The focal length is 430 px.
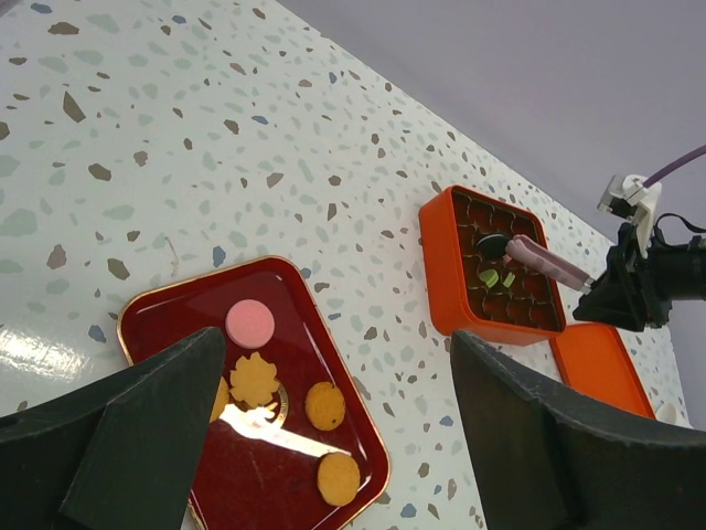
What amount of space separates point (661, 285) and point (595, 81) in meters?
0.357

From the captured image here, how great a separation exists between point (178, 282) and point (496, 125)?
1.930 ft

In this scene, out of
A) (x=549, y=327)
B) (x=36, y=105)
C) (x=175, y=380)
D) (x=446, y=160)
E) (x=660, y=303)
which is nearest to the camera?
(x=175, y=380)

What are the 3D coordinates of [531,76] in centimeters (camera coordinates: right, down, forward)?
(25.7, -28.8, 64.1)

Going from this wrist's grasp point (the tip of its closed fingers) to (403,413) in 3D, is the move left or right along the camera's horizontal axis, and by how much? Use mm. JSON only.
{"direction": "right", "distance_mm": 53}

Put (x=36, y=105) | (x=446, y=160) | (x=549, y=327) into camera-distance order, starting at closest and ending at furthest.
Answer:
(x=36, y=105) → (x=549, y=327) → (x=446, y=160)

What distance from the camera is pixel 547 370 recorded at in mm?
598

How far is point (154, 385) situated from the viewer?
9.7 cm

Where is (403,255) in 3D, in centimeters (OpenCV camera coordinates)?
(5.3, -1.6, 53.2)

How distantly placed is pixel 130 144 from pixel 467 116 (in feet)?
1.721

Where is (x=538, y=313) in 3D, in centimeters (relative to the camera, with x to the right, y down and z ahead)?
(23.4, 5.8, 56.1)

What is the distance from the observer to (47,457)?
0.064 metres

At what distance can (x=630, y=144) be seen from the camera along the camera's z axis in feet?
2.295

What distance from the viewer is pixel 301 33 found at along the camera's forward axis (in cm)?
59.3

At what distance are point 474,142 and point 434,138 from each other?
9.9 cm

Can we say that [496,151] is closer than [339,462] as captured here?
No

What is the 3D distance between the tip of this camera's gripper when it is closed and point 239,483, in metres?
0.251

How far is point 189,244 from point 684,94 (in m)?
0.701

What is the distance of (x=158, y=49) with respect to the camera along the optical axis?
0.456 m

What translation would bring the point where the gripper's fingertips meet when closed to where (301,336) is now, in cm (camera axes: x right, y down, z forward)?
(-4.8, 4.1, 26.7)

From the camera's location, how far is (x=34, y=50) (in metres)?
0.383

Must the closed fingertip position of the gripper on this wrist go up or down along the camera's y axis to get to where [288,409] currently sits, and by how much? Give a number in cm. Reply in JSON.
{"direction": "down", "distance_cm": 10.0}

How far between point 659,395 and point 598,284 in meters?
0.406

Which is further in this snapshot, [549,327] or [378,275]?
[549,327]

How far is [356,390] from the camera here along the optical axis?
1.320 ft

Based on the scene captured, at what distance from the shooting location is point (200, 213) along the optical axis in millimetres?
409

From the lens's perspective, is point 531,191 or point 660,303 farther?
point 531,191
